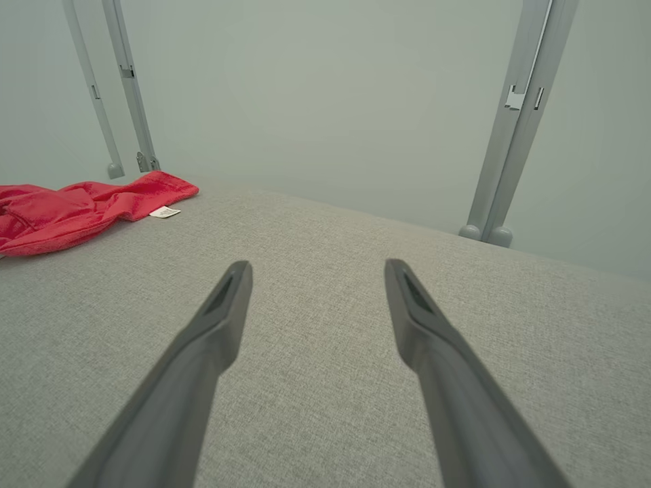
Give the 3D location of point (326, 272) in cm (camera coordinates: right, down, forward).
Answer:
(0.1, 2.7, 31.5)

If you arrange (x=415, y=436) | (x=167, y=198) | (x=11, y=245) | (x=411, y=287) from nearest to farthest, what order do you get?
(x=411, y=287)
(x=415, y=436)
(x=11, y=245)
(x=167, y=198)

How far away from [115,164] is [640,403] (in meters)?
1.146

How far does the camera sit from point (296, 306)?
275 millimetres

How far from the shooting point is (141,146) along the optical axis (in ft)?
3.253

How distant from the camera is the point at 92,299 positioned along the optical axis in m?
0.280

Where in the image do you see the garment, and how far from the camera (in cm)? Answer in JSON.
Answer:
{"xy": [42, 213], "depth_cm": 34.7}

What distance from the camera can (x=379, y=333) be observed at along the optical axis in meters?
0.253

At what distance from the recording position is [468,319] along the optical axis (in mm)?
271

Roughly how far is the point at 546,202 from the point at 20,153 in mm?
1122

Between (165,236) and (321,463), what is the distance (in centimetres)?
29.1

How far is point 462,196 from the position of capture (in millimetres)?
662

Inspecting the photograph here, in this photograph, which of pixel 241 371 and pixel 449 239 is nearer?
pixel 241 371

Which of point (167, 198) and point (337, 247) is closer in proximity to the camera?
point (337, 247)

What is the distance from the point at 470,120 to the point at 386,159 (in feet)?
0.547

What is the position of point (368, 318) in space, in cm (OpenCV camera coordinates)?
(3.4, 5.9, 26.6)

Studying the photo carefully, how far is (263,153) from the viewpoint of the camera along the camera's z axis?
819 mm

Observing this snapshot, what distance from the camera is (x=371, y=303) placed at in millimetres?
280
